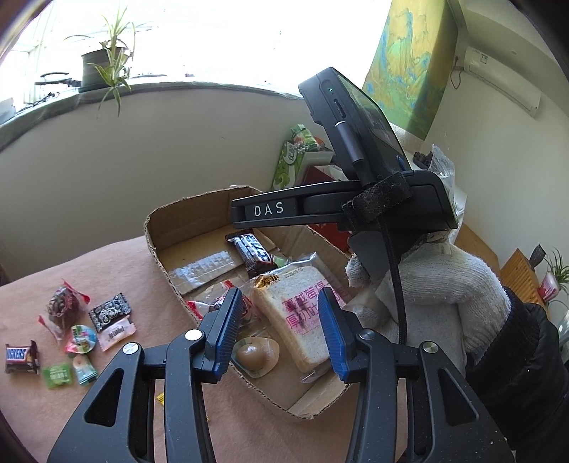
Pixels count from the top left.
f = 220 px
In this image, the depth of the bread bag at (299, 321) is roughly 197 millimeters.
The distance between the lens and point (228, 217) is 323 millimeters.
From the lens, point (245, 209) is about 137 millimeters away.
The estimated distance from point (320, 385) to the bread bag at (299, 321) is 69 millimeters.
